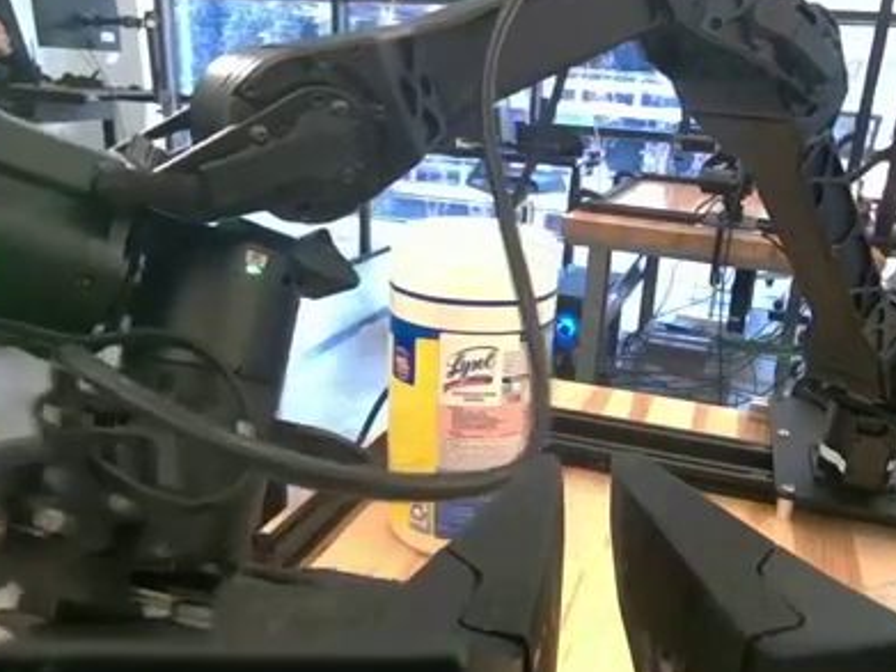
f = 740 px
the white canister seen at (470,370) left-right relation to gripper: left
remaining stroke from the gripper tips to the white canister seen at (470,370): 12.7 inches
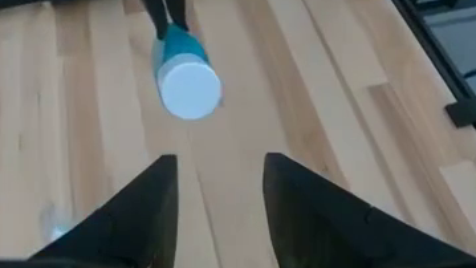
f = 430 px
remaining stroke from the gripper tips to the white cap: 2.2 inches
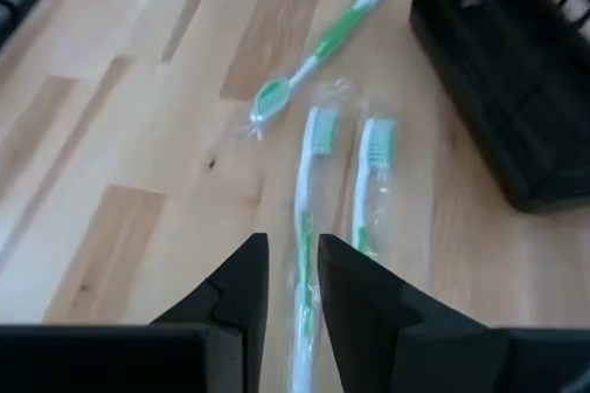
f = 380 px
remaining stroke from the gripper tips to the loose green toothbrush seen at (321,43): 6.9 inches
